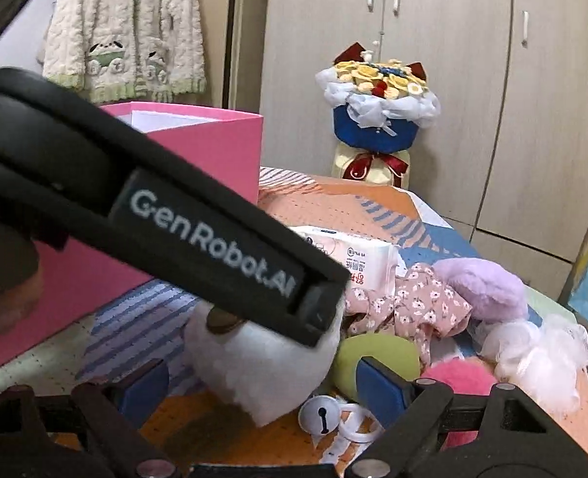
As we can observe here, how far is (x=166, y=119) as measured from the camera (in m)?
0.38

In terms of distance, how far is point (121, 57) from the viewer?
0.93 metres

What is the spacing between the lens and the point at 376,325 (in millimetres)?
196

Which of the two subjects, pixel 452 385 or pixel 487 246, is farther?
pixel 487 246

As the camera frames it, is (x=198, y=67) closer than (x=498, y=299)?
No

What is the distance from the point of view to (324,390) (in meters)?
0.18

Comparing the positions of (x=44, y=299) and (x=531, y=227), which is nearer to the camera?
(x=44, y=299)

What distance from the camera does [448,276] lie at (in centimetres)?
21.3

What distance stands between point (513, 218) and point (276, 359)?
1.00 metres

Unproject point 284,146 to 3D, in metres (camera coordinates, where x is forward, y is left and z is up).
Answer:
(1.111, 0.026, 0.288)

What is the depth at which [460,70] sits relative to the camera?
32.77 inches

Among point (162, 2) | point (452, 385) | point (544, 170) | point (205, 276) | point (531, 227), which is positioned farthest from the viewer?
point (162, 2)

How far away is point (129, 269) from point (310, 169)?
36.03 inches

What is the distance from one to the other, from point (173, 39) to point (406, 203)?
101.9 cm

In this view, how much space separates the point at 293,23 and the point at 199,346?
3.500 feet

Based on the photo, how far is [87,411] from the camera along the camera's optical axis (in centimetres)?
6.5

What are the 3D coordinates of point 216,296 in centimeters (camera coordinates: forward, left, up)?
(6.4, 1.4, -1.0)

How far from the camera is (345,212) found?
14.37 inches

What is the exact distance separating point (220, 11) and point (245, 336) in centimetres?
131.6

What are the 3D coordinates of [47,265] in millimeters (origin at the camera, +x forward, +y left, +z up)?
(174, 140, -12)

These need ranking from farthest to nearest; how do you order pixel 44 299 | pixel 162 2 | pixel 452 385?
pixel 162 2, pixel 44 299, pixel 452 385

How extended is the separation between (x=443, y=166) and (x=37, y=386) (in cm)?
101.4

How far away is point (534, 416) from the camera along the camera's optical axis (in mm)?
67
